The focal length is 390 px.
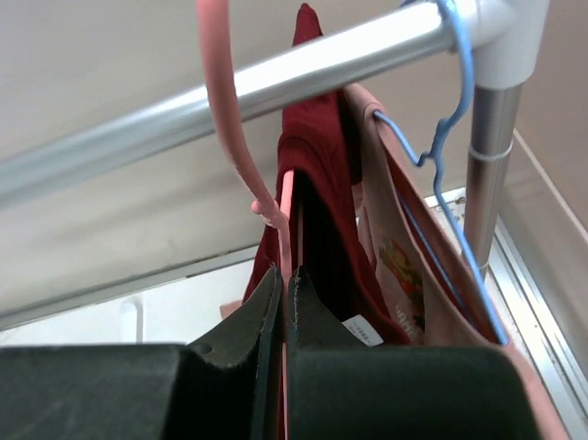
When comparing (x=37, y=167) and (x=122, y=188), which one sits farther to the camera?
(x=122, y=188)

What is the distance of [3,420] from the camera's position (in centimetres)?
3.0

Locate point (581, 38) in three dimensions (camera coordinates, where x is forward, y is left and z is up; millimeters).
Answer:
(340, -260, 164)

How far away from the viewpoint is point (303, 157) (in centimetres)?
16.6

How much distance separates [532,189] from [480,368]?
0.56 m

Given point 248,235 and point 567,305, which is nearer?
point 567,305

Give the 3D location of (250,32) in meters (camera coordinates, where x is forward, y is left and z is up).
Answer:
(0.389, 0.044, 0.189)

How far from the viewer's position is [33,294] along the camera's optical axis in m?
0.76

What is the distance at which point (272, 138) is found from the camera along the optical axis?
51.7 cm

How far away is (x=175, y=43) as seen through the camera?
0.39 metres

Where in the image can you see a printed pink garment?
(399, 269)

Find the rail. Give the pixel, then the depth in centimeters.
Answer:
(135, 133), 14.8 centimeters

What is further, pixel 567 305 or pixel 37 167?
pixel 567 305

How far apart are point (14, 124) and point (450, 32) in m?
0.48

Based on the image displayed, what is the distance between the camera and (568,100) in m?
0.38

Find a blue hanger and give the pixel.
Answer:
(467,82)

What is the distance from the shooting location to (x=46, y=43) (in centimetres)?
36.8

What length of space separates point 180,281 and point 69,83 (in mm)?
393

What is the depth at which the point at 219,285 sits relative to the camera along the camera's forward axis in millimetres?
678

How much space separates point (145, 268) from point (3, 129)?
1.184ft
